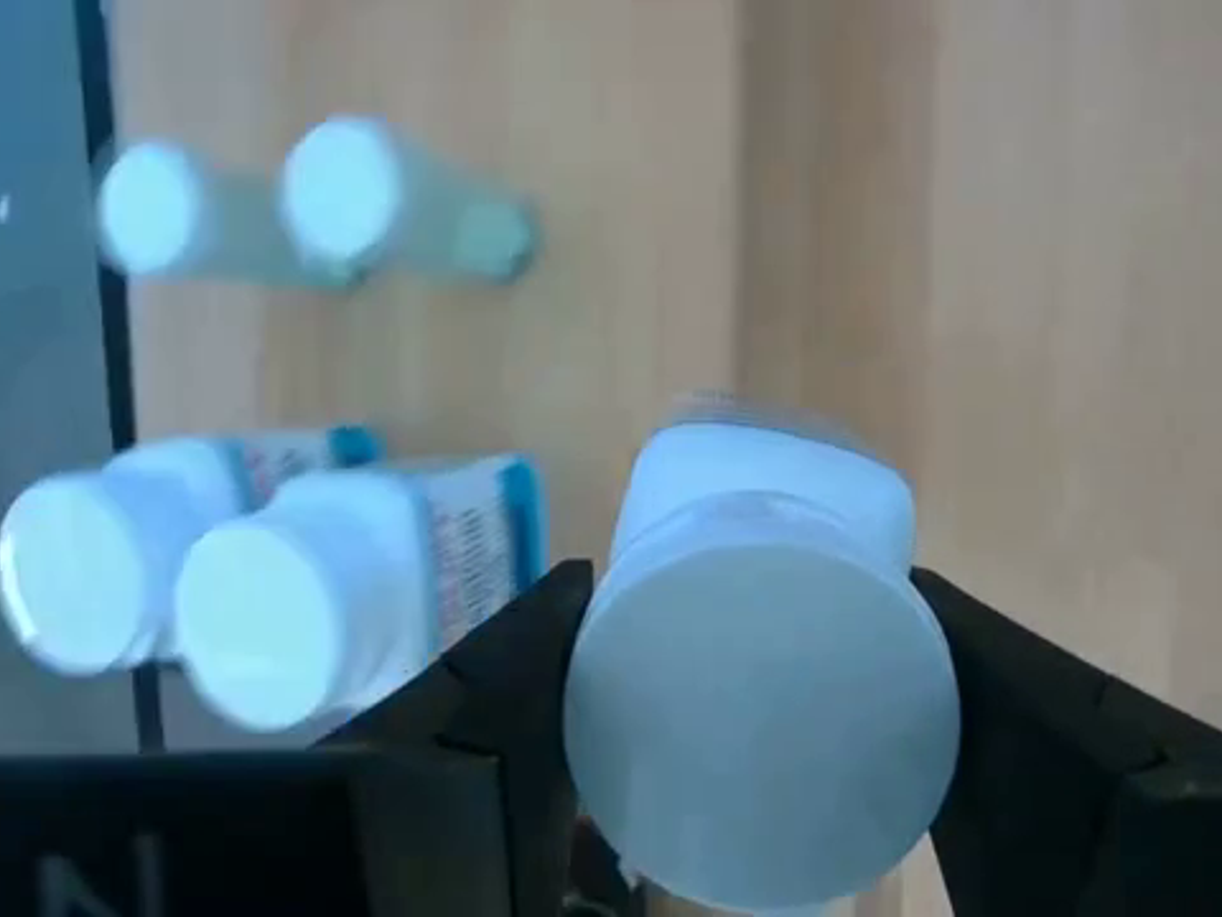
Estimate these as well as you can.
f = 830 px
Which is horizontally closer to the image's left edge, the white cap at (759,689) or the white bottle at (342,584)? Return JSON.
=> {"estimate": "the white bottle"}
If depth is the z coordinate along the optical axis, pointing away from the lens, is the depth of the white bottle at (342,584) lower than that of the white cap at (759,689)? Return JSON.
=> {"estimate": "no"}
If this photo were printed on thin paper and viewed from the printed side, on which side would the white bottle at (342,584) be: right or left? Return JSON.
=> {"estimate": "left"}
